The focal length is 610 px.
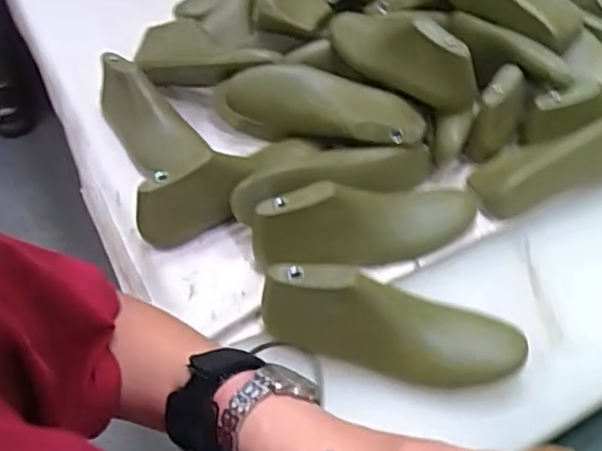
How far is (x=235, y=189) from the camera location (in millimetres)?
718

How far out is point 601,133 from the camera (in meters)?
0.740

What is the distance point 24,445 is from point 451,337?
0.449 metres

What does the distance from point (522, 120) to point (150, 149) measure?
1.630 feet

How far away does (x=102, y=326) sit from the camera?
0.344 meters

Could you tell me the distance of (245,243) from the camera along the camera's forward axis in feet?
2.474

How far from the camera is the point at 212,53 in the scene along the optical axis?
883mm

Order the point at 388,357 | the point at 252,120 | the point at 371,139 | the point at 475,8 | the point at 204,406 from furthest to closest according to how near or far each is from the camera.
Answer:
the point at 475,8
the point at 252,120
the point at 371,139
the point at 388,357
the point at 204,406

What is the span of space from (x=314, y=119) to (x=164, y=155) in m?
0.203

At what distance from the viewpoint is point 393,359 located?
602 mm

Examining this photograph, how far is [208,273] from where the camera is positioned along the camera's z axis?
0.730 m

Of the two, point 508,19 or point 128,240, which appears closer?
point 128,240

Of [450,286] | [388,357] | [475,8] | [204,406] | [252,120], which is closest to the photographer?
[204,406]

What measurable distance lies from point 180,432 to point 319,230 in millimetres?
406

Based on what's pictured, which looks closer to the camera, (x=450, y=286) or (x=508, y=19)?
(x=450, y=286)

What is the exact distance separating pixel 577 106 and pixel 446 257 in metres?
0.281

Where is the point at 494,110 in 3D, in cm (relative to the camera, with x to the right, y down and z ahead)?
(24.7, -14.8, 76.5)

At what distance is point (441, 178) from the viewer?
826mm

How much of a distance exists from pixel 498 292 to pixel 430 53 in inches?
12.33

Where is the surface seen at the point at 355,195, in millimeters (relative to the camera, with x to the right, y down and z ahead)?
(63, -34, 697)

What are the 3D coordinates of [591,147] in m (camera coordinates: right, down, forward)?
(0.363, -0.098, 0.738)

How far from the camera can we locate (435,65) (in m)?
0.771

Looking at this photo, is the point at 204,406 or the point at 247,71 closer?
the point at 204,406
